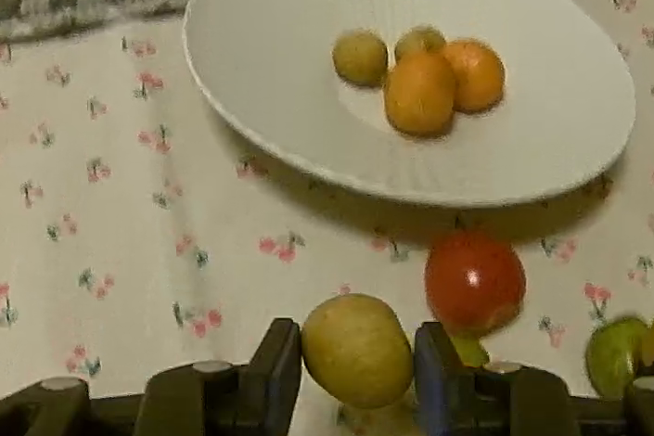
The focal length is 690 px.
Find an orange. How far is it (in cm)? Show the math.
Pixel: (478, 67)
Opposite edges: (467, 38), (485, 110)
Size in the image = √((485 - 467)² + (110 - 38)²) = 74 px
Physical size ≈ 3.5 cm
Depth = focal length × physical size / size in the image = 690 × 3.5 / 74 = 32.6 cm
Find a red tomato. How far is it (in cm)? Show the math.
Pixel: (472, 272)
Opposite edges: (425, 282), (525, 282)
Size in the image = 525 - 425 = 100 px
Physical size ≈ 3.7 cm
Depth = focal length × physical size / size in the image = 690 × 3.7 / 100 = 25.5 cm
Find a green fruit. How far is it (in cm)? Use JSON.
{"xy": [611, 355], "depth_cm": 22.7}
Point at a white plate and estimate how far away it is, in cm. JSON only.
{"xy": [262, 25], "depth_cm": 32.8}
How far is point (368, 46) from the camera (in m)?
0.326
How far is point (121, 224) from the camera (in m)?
0.258
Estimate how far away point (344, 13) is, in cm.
36.1
